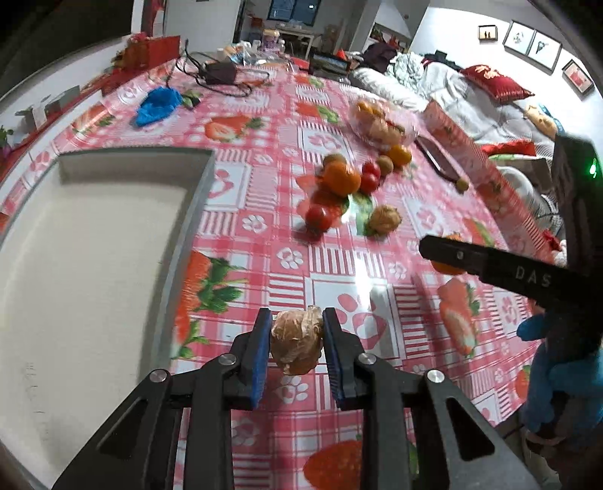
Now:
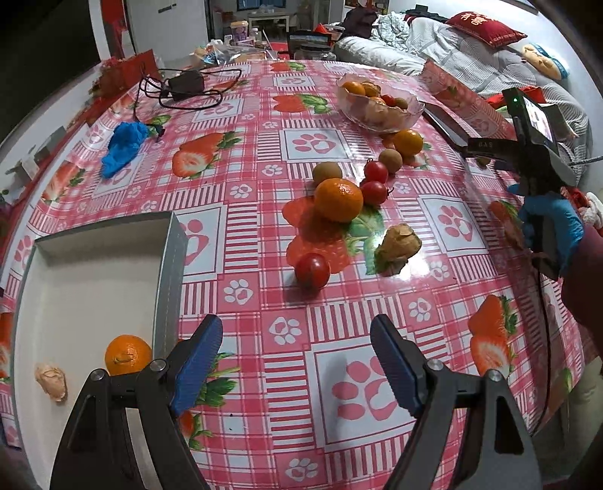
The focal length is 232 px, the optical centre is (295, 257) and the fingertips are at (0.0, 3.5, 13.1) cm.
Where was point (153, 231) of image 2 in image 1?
[188, 165]
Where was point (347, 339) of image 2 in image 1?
[339, 275]
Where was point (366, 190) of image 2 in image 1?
[363, 178]
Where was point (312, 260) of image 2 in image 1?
[320, 210]
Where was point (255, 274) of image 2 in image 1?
[270, 214]
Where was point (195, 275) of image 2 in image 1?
[218, 206]
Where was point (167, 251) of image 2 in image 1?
[204, 179]
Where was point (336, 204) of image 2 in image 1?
[341, 178]
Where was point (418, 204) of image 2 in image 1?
[401, 200]
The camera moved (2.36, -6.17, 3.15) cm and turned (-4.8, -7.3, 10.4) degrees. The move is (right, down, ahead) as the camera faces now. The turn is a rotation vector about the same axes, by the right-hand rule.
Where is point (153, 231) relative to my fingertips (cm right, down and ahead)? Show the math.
Match in image 1: (188, 165)
Lens distortion: too large to triangulate
Estimated depth ≈ 15.3 cm
Right of the camera ≈ -10.9 cm
Down from the camera ≈ -2.0 cm
From the fingertips = (right, down, depth) − fingertips = (-10.9, -2.0, 15.3) − (0.0, 3.5, 13.1) = (-10.9, -5.5, 2.2) cm
Between the fingers? no
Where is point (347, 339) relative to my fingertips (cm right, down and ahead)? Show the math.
Match in image 1: (339, 275)
Lens distortion: small
With the camera's turn undone = (339, 275) rotated by (4.8, 7.3, -10.4) degrees = (371, 245)
Disparity in y = 245 − 339 = -94 px
Pixels from centre = 245 − 257 = -12 px
Depth = (focal length × move down − pixels from centre × move ahead) / disparity = (232 × (-6.17) − (-12) × 3.15) / (-94) = (-1431.44 − (-37.8)) / (-94) = -1393.64 / (-94) = 14.8 cm
Right of the camera ≈ 3.5 cm
Down from the camera ≈ 5.6 cm
From the fingertips = (right, down, depth) − fingertips = (3.5, 5.6, 14.8) − (0.0, 3.5, 13.1) = (3.5, 2.1, 1.7) cm
Between the fingers? no
